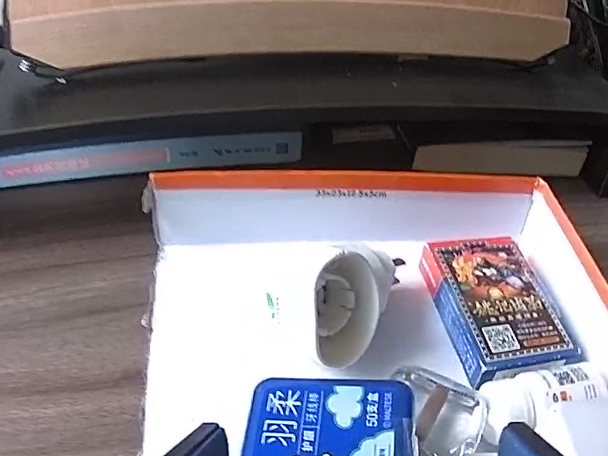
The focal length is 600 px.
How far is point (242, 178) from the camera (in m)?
0.313
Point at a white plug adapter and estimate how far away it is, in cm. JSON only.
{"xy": [348, 303], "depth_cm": 27.1}
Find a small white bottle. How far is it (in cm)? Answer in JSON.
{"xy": [545, 392], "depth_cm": 24.6}
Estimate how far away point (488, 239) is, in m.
0.342
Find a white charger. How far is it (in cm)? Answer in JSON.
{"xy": [605, 432], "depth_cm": 21.5}
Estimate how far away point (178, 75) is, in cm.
33.3
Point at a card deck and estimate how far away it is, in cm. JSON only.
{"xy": [496, 307], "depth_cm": 30.4}
